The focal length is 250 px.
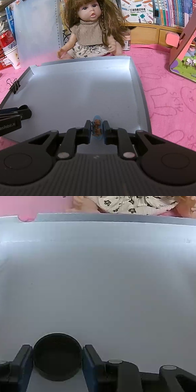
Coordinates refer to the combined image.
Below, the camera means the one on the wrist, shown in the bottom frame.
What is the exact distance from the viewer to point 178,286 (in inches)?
9.46

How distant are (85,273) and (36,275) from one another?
0.047 metres

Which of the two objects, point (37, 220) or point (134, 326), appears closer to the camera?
point (134, 326)

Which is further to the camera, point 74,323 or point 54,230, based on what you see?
point 54,230

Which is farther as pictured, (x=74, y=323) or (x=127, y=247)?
(x=127, y=247)

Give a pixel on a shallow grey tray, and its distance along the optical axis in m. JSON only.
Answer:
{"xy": [127, 288], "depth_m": 0.229}

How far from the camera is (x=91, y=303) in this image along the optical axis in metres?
0.212

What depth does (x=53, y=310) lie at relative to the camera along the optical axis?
20.1 centimetres

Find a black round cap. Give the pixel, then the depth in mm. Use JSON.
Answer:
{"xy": [57, 360], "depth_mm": 159}

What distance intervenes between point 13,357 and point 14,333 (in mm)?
21

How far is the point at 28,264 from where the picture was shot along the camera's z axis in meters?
0.234

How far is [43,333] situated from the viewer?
0.184m

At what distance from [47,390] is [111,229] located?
0.608ft

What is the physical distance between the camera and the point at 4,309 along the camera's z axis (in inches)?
7.62

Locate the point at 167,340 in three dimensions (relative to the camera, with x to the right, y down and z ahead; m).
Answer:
(0.058, 0.037, 0.195)

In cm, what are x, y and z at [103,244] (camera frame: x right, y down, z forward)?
(0.7, -5.4, 26.9)

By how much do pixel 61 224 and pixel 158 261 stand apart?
111 mm

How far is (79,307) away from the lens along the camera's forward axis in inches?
8.15

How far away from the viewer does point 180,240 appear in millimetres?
292
